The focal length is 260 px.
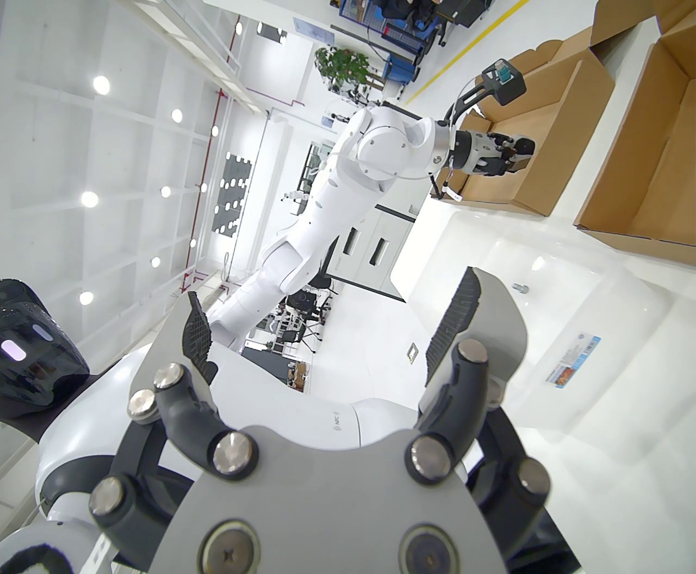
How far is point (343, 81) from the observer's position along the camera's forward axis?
14.756 ft

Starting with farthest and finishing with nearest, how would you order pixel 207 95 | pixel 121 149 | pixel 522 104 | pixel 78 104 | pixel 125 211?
pixel 207 95 > pixel 125 211 > pixel 121 149 > pixel 78 104 > pixel 522 104

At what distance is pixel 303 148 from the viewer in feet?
17.621

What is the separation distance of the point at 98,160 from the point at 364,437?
14.712 feet

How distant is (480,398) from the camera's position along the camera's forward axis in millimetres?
65

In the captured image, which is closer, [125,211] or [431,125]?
[431,125]

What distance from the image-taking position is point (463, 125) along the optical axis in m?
0.617

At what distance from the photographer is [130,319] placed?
475.9cm

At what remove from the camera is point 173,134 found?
422.8 centimetres

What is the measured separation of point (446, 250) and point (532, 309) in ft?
0.641

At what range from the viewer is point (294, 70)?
16.178 ft

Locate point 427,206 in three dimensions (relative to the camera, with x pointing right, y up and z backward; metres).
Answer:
(0.286, 0.228, -0.804)

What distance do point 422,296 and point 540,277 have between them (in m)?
0.251

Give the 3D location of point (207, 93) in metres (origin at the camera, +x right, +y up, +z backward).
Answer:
(-2.362, 3.461, -4.679)

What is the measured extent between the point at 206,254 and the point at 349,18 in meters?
5.346

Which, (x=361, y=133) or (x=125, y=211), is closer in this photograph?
(x=361, y=133)

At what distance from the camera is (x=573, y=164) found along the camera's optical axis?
13.82 inches
